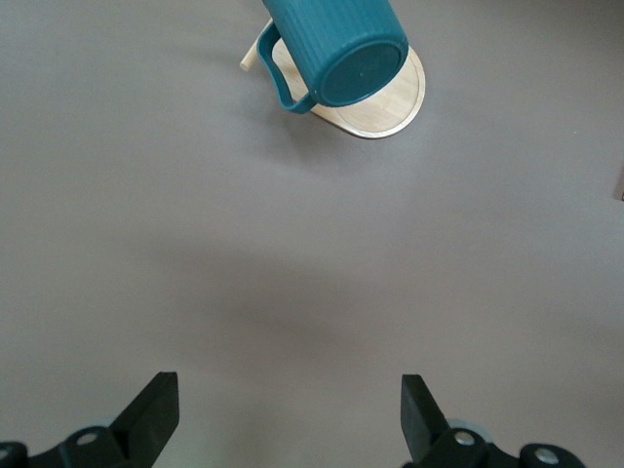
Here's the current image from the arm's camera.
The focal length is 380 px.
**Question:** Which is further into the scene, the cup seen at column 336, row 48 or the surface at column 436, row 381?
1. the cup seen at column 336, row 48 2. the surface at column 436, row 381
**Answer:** 2. the surface at column 436, row 381

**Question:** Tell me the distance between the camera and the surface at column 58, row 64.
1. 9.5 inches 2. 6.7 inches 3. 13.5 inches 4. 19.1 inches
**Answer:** 4. 19.1 inches

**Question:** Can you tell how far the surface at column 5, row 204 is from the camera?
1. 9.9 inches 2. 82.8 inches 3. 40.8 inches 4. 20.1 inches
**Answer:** 4. 20.1 inches

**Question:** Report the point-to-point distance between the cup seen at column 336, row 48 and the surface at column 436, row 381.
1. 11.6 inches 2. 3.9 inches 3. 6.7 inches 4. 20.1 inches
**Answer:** 4. 20.1 inches

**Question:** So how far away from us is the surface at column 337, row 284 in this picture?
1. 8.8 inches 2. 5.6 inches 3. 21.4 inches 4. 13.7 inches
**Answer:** 3. 21.4 inches

